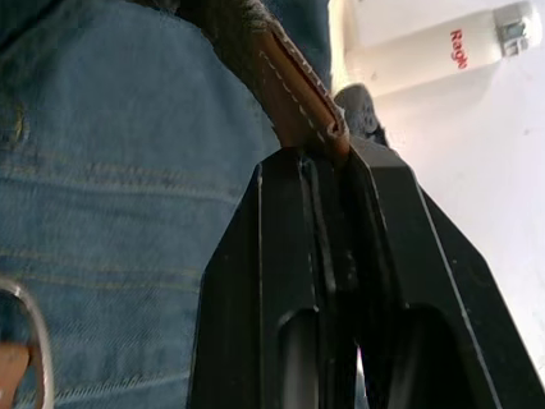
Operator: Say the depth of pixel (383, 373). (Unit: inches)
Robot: about 2.6 inches
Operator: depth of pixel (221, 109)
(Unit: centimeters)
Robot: about 29.9 centimeters
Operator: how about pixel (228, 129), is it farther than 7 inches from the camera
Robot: yes
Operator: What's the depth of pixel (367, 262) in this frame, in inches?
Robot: about 2.6 inches
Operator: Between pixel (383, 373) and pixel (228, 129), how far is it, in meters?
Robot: about 0.248 meters
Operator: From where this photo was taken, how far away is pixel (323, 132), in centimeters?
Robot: about 7.8 centimeters
